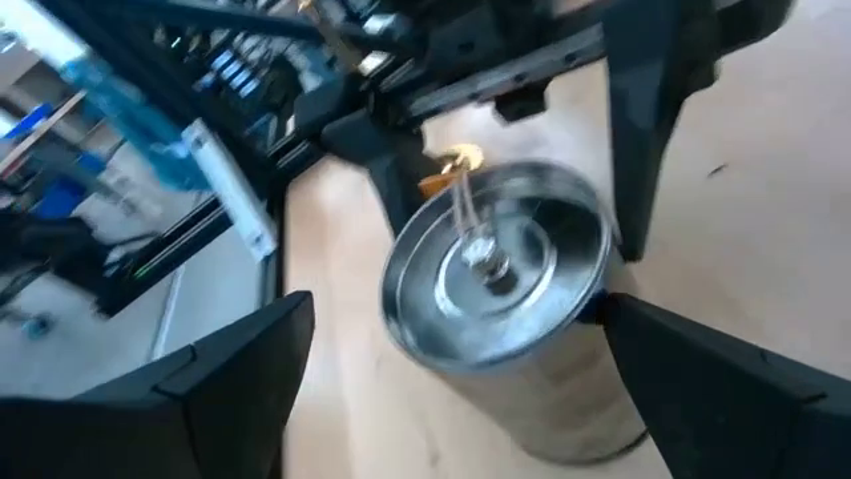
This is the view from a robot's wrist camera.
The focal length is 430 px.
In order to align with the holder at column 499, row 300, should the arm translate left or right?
right
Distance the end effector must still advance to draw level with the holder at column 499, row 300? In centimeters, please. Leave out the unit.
1.0
